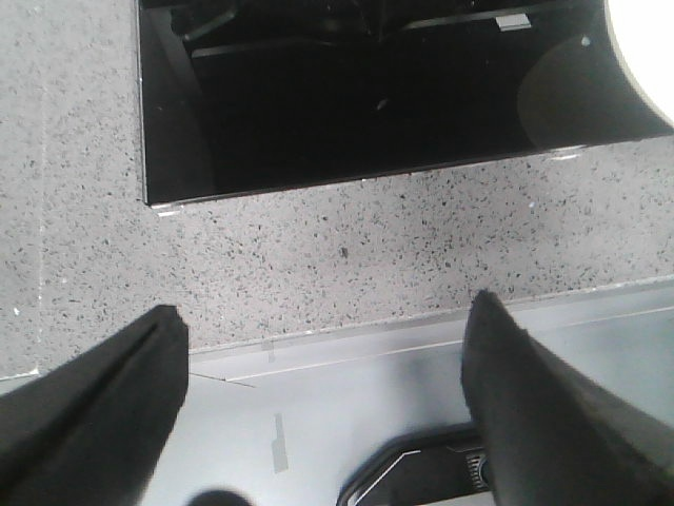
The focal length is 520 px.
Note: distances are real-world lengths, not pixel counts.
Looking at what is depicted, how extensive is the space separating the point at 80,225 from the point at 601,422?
11.41 inches

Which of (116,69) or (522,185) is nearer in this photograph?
(522,185)

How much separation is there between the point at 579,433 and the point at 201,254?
24.3cm

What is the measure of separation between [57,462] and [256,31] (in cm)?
31.1

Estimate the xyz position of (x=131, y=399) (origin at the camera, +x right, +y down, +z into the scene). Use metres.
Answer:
(-0.034, 0.028, 0.087)

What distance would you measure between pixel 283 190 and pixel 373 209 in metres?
0.053

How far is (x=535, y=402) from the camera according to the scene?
0.087m

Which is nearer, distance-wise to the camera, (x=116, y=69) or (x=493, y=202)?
(x=493, y=202)

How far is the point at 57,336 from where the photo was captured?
0.276m

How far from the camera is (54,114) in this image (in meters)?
0.318

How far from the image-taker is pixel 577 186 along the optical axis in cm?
30.5

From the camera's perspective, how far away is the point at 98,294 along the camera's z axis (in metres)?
0.283

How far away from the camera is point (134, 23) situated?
0.340 m

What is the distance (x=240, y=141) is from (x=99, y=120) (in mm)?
88

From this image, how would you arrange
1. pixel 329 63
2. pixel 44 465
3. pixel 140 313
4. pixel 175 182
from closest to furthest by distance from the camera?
1. pixel 44 465
2. pixel 140 313
3. pixel 175 182
4. pixel 329 63

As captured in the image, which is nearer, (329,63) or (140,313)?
(140,313)

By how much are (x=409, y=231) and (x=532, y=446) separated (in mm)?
213

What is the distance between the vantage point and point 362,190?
0.303 meters

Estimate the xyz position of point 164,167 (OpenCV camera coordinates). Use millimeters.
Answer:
(-102, -37, 304)

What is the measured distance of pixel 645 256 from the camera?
0.959 ft

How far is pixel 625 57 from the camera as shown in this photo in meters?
0.259

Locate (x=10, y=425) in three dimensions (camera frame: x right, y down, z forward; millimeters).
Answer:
(-42, 25, 66)

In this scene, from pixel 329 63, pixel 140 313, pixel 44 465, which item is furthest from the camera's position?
pixel 329 63
